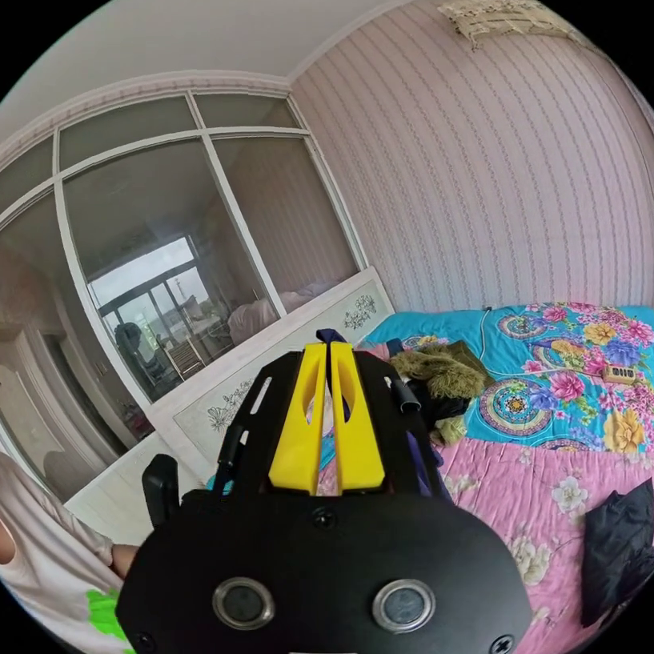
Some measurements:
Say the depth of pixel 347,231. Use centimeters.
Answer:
Pixel 347,231 sits about 195.0cm away.
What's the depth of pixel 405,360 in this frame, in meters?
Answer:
Looks like 1.177m.
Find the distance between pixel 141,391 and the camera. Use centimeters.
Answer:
Approximately 89.7cm.
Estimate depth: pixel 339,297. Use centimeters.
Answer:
About 169.3cm.
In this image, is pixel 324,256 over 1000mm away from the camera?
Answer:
Yes
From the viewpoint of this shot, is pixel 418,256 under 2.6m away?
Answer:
Yes
